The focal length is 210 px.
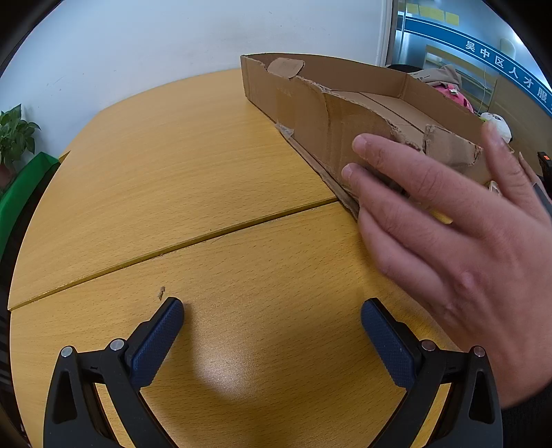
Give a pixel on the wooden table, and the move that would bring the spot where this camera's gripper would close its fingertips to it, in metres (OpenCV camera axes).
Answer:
(172, 172), offset (-0.118, -0.111, 0.092)

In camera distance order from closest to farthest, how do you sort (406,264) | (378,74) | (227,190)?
(406,264), (227,190), (378,74)

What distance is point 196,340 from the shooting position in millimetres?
121

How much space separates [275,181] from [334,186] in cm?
5.9

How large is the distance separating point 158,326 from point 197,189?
15.1 cm

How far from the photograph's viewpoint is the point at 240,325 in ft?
0.42

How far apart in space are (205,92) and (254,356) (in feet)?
1.84

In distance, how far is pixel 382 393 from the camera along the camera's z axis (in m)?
0.10

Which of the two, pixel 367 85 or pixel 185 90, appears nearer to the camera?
pixel 367 85

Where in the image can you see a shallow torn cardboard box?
(331, 114)

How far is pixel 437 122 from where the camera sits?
13.42 inches

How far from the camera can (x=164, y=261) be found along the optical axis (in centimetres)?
15.5

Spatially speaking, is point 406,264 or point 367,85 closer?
point 406,264

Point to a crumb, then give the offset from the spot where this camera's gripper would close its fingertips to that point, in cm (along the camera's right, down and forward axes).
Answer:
(161, 293), offset (-8.3, 0.8, 0.9)

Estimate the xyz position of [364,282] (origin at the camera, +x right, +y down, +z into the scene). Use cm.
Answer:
(6.9, 3.4, 14.6)

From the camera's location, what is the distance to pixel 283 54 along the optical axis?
275 millimetres

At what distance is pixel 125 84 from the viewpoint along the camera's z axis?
507 millimetres

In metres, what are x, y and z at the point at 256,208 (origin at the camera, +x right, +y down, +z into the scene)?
(-0.015, -0.025, 0.186)

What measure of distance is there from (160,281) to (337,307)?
0.434 ft

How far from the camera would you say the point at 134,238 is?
167mm
